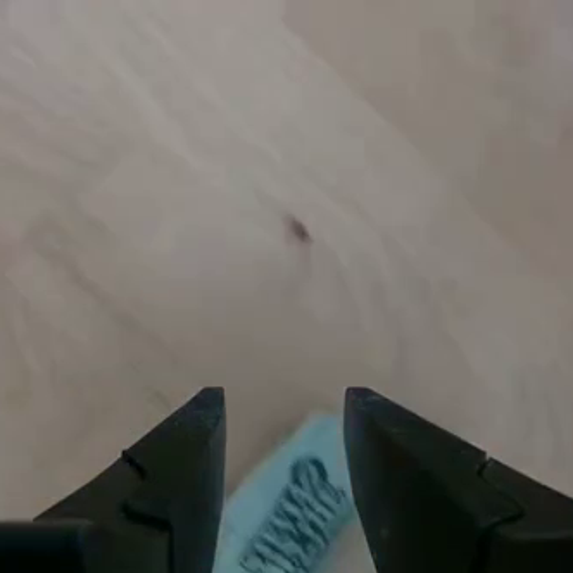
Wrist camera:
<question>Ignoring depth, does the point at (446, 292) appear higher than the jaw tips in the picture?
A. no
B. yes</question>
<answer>B. yes</answer>
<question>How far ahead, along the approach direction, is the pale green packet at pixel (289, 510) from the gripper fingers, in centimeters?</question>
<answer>1.6 centimetres.</answer>
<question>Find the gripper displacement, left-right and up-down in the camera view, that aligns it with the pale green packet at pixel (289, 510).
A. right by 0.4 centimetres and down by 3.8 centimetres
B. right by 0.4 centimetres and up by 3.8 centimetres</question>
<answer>A. right by 0.4 centimetres and down by 3.8 centimetres</answer>
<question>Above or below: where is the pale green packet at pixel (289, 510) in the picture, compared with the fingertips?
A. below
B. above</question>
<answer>A. below</answer>
